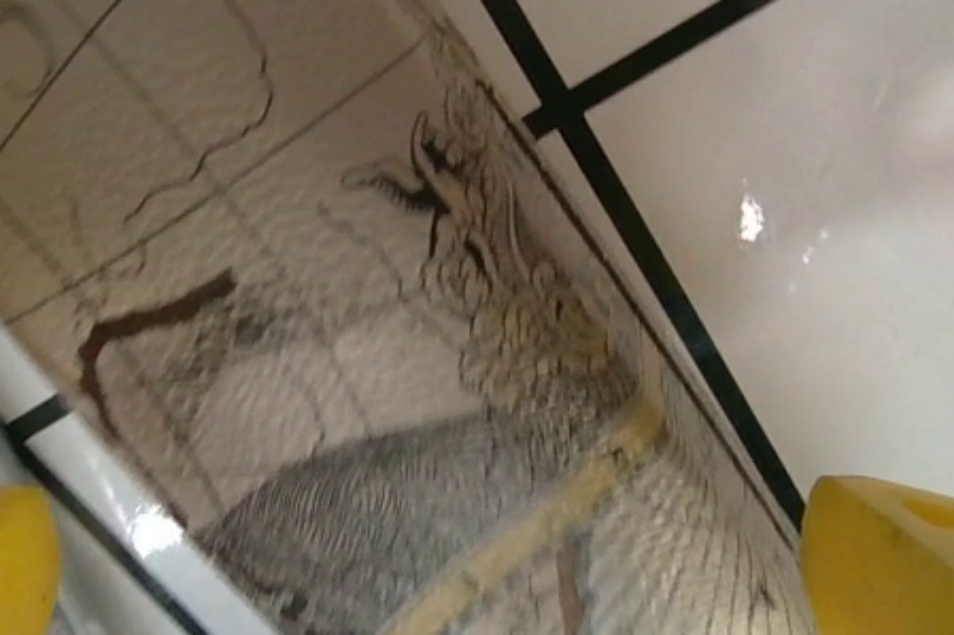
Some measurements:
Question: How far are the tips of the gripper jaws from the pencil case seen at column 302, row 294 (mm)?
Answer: 31

